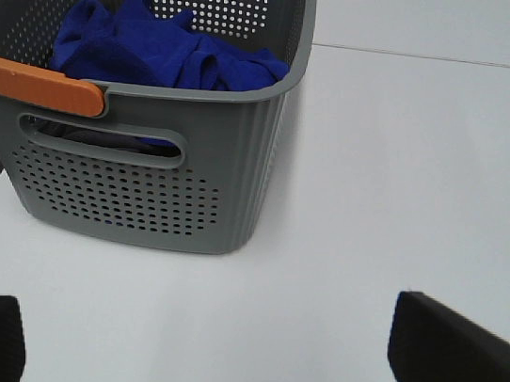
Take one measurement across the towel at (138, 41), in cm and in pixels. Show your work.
Physical span ≈ 25.1 cm
Opposite edges: (58, 34), (273, 55)
Apparent span = √((273 − 58)² + (55 − 34)²) = 216 px
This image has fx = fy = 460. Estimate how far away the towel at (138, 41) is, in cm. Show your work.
Distance from the camera = focal length × physical span / apparent span = 460 × 25.1 / 216 = 53.5 cm
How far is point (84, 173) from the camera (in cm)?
36.2
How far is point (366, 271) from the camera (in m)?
0.431
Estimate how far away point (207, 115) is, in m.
0.292
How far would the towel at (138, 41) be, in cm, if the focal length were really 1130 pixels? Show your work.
Distance from the camera = focal length × physical span / apparent span = 1130 × 25.1 / 216 = 131.3 cm
